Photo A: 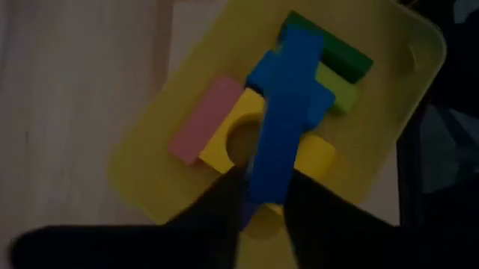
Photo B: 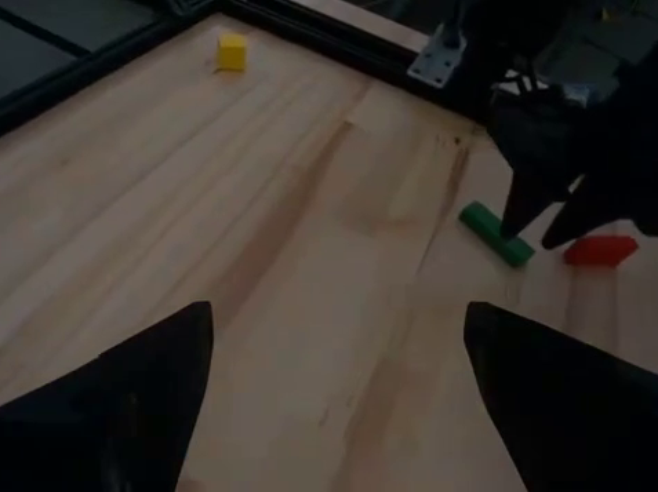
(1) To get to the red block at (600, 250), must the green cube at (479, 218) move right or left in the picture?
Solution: right
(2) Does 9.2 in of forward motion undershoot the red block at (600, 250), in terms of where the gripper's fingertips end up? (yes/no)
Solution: yes
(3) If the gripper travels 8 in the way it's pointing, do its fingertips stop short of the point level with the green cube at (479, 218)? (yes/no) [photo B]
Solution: yes
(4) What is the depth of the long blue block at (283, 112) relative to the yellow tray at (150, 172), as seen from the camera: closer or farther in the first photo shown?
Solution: closer
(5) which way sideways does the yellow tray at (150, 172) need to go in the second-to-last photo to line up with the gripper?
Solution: right
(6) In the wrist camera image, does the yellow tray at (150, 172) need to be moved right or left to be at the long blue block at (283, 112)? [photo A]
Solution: right
